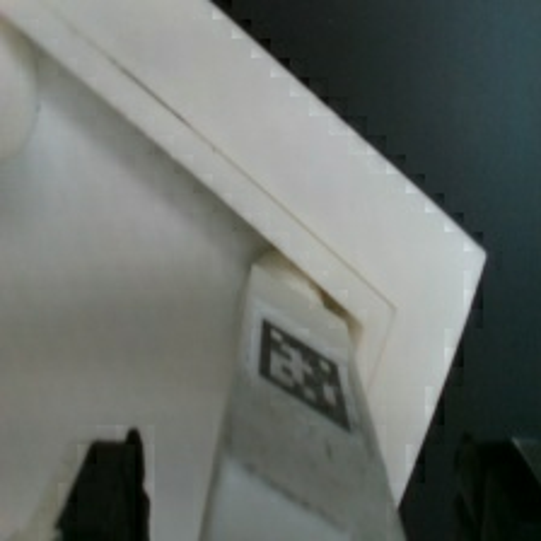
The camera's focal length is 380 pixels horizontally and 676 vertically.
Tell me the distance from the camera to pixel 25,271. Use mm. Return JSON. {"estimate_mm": 148}
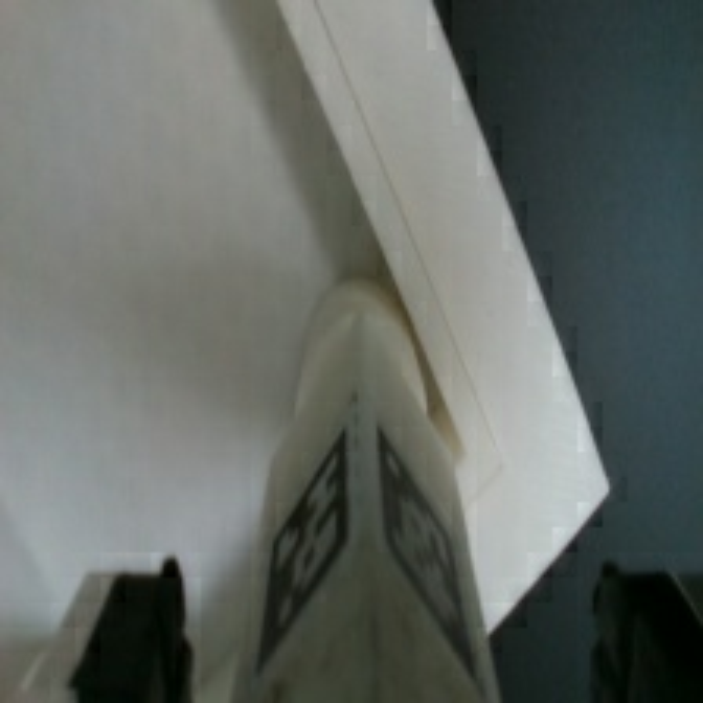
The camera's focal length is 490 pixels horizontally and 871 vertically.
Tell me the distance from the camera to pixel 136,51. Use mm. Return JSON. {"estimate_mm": 138}
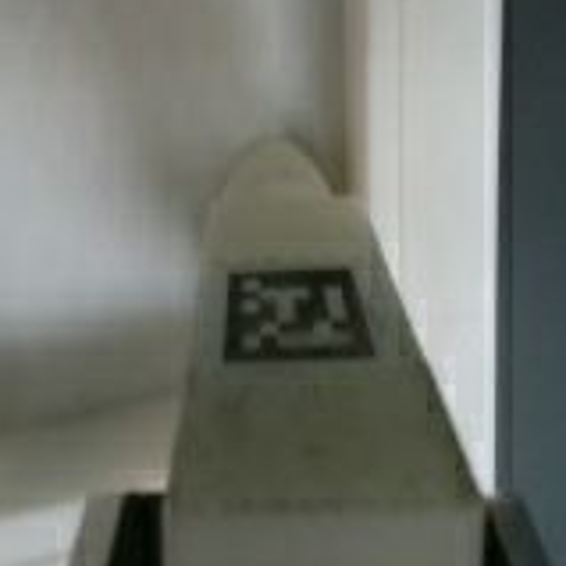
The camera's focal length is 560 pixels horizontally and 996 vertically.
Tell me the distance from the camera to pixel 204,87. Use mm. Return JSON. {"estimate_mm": 140}
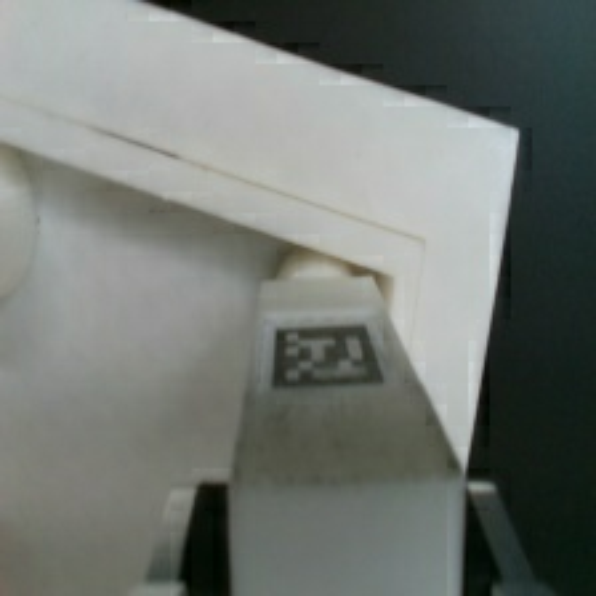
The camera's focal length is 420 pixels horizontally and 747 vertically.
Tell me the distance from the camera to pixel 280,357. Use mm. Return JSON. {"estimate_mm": 84}
